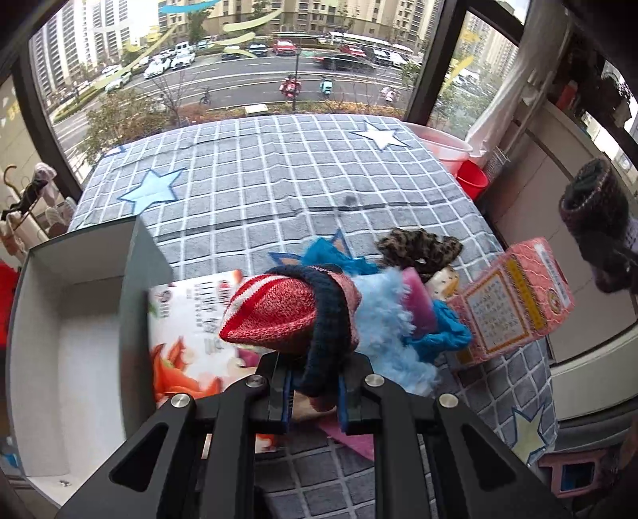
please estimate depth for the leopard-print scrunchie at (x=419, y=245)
23.1 centimetres
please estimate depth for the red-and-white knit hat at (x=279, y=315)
9.2 centimetres
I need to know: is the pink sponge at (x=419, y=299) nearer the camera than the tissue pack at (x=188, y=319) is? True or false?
false
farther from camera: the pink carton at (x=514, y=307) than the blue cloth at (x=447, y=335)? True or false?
false
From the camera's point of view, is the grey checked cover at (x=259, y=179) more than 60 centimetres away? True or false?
false
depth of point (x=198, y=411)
6.7 centimetres
